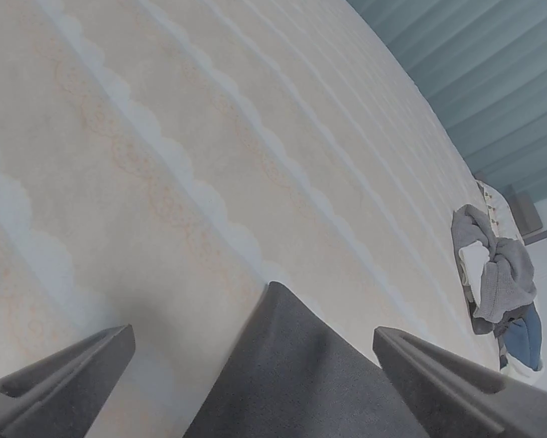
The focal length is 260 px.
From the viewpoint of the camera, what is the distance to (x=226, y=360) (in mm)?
110

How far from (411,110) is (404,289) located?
1.825 ft

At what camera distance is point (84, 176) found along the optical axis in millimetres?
95

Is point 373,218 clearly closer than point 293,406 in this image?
No

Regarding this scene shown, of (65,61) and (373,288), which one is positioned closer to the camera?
(65,61)

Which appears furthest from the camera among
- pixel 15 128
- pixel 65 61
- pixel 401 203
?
pixel 401 203

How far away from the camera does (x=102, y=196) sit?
9.8 centimetres

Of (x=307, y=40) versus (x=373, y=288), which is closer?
(x=373, y=288)

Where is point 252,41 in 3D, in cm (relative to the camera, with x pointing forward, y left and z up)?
(22.1, 1.8, 17.2)

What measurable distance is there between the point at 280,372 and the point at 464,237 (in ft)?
1.469

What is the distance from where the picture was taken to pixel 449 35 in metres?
0.985

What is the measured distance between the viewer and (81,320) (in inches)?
3.06

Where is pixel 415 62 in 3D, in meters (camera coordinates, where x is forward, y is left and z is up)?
(1.148, -0.762, 0.806)

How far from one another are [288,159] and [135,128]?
107 millimetres

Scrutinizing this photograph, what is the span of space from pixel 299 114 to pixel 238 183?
0.362 ft

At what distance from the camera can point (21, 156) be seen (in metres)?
0.078

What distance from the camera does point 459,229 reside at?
0.424 meters

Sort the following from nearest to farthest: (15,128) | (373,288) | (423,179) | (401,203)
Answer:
(15,128) → (373,288) → (401,203) → (423,179)

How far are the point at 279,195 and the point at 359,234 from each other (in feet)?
0.284

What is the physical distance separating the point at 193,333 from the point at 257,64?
217 mm

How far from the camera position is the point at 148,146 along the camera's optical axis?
12.0 cm

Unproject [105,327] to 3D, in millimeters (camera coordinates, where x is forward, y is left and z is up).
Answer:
(83, 62, -42)

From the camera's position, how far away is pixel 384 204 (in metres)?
0.267
